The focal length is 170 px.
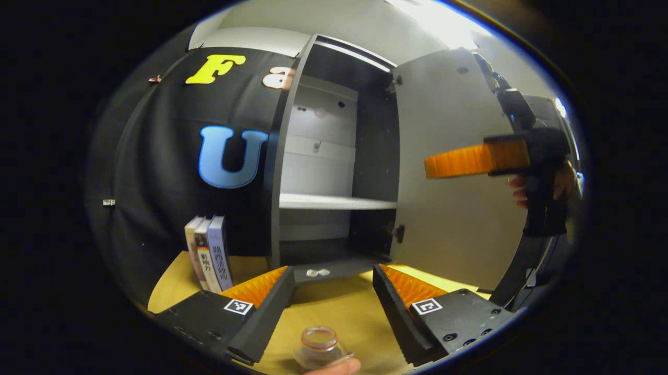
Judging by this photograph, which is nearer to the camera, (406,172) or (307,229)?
(406,172)

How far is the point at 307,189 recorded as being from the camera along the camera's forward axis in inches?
25.44

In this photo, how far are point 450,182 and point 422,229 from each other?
0.160m

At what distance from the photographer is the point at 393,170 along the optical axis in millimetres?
515

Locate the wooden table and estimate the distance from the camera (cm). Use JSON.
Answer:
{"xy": [339, 307], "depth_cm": 38.6}

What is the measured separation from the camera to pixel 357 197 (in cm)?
69.8

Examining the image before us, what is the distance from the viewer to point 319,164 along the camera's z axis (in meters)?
0.654

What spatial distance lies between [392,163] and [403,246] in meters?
0.302

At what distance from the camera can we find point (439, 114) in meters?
0.336

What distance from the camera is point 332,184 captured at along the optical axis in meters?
0.693

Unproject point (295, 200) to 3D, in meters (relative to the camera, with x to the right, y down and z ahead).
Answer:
(-0.073, 0.024, 0.326)

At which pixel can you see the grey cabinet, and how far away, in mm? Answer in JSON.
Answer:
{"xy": [323, 172], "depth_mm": 667}

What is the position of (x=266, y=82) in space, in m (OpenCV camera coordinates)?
(-0.347, -0.655, 0.662)

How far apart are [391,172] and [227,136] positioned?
69.7 cm

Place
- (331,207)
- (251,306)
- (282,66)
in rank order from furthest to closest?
(282,66) > (331,207) > (251,306)

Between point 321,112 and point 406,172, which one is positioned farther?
point 321,112

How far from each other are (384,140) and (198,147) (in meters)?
0.773

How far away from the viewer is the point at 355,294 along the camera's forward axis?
458mm

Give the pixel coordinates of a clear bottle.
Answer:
(320, 348)

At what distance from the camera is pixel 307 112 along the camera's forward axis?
61.5 cm
